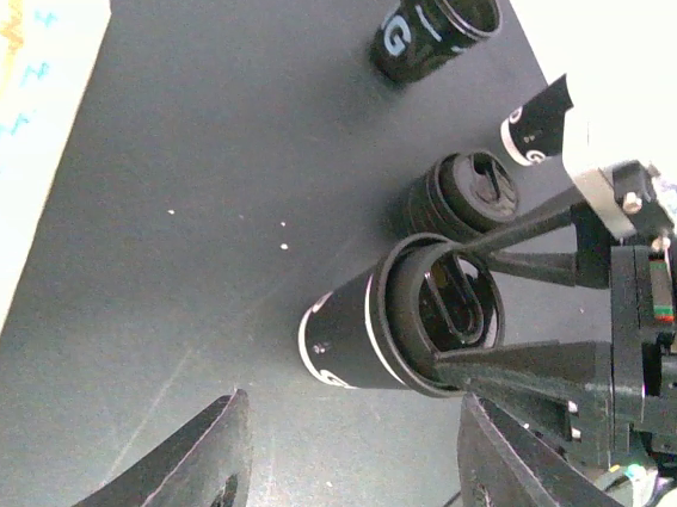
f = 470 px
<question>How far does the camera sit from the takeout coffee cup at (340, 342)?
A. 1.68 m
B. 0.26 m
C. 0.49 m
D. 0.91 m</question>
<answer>B</answer>
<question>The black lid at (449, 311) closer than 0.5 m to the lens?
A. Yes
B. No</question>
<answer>A</answer>
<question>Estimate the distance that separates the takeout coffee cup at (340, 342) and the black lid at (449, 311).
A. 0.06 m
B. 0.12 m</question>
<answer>A</answer>
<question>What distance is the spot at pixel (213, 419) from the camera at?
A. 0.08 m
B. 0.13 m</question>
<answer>A</answer>
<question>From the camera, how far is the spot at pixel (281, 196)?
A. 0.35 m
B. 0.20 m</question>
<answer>A</answer>
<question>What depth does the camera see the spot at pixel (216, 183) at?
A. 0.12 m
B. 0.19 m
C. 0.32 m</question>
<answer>C</answer>
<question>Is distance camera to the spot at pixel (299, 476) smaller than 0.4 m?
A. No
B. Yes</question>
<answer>B</answer>
